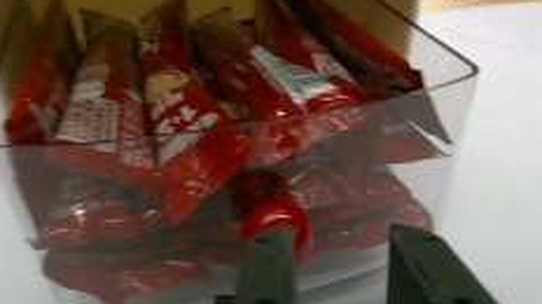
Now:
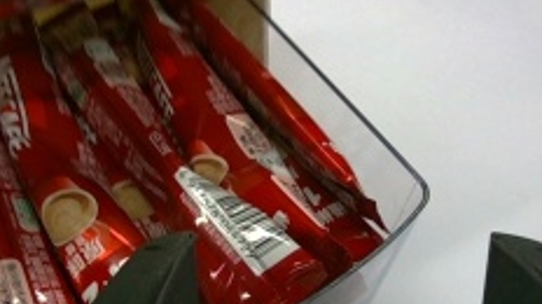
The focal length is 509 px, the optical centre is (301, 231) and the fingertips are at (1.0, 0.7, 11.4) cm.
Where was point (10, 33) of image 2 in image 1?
[167, 5]
